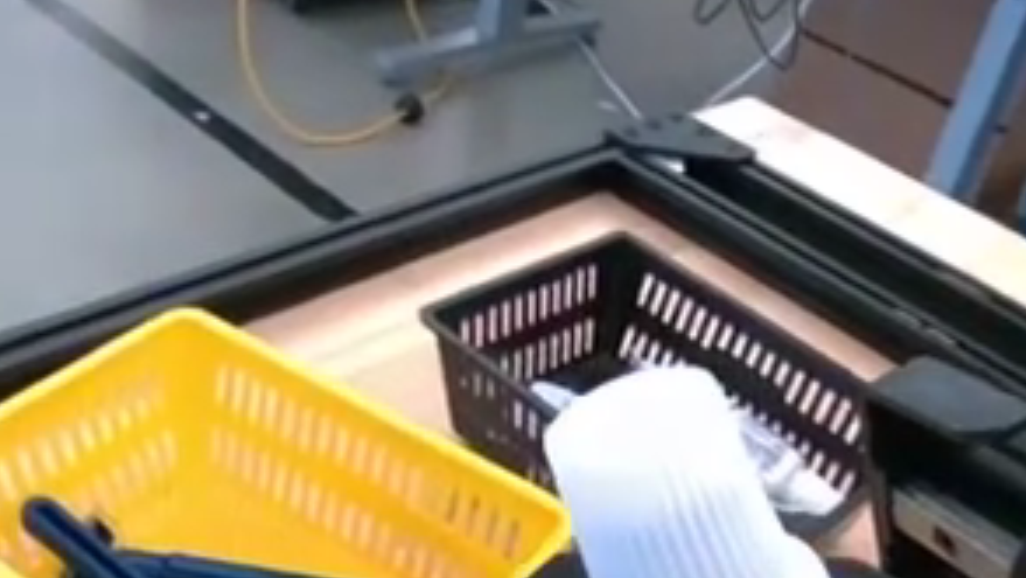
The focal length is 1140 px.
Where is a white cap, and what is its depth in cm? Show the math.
Position in the image: (681, 537)
Opposite edges: (578, 548), (751, 470)
Size in the image = sqrt((751 - 578)**2 + (548 - 470)**2) = 190 px
Real size ~ 1.6 cm
Distance = focal length * real size / size in the image = 1140 * 1.6 / 190 = 9.6 cm
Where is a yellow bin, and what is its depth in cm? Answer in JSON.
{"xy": [183, 439], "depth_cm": 37.2}
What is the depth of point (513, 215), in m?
0.548
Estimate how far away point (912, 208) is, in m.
0.648
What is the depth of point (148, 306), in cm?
42.3
